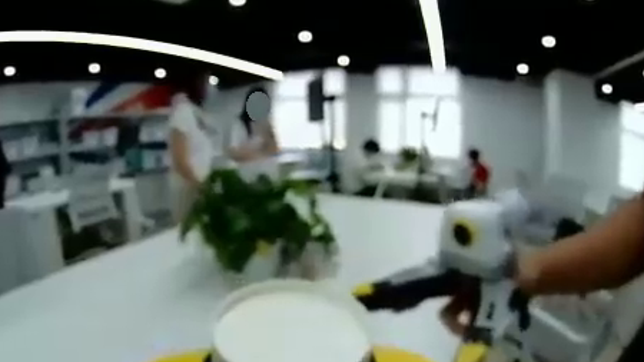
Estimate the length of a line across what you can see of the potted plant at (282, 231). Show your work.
Physical span ≈ 41.5 cm
Endpoints: (189, 213), (335, 242)
Apparent span = √((335 - 189)² + (242 - 213)²) = 149 px
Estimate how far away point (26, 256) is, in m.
0.78
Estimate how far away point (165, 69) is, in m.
5.46
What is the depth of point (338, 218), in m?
1.48
